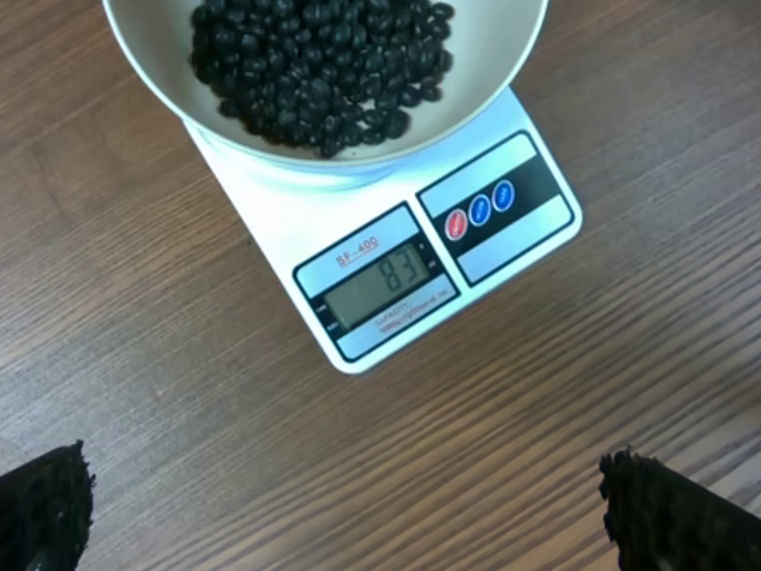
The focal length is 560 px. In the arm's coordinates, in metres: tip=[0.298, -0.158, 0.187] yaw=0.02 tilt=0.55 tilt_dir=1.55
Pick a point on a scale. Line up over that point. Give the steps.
Scale: pixel (377, 324)
Where the gripper would land: (348, 385)
Error right in the picture: about 0.014 m
Error up in the picture: about 0.031 m
Picture right, in the arm's axes = (cos(yaw), sin(yaw)) = (cos(0.02), sin(0.02)) = (1.000, 0.020)
Picture up, in the arm's axes = (-sin(yaw), cos(yaw)) = (-0.020, 1.000)
Move = error right * picture right + error up * picture up = 0.014 * (1.000, 0.020) + 0.031 * (-0.020, 1.000) = (0.013, 0.031) m
New position = tip + move = (0.298, -0.158) + (0.013, 0.031) = (0.311, -0.127) m
Distance to move = sqrt(0.013^2 + 0.031^2) = 0.034 m
Lined up already (within 0.02 m)? 0.034 >= 0.02, so no
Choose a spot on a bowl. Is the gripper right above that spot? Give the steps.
Bowl: pixel (146, 60)
Where the gripper would land: (348, 385)
Error right in the picture: about -0.078 m
Error up in the picture: about 0.126 m
Picture right, in the arm's axes = (cos(yaw), sin(yaw)) = (cos(0.02), sin(0.02)) = (1.000, 0.020)
Picture up, in the arm's axes = (-sin(yaw), cos(yaw)) = (-0.020, 1.000)
Move = error right * picture right + error up * picture up = -0.078 * (1.000, 0.020) + 0.126 * (-0.020, 1.000) = (-0.081, 0.124) m
New position = tip + move = (0.298, -0.158) + (-0.081, 0.124) = (0.217, -0.034) m
Distance to move = sqrt((-0.081)^2 + 0.124^2) = 0.148 m
Lined up (within 0.02 m)? 0.148 >= 0.02, so no
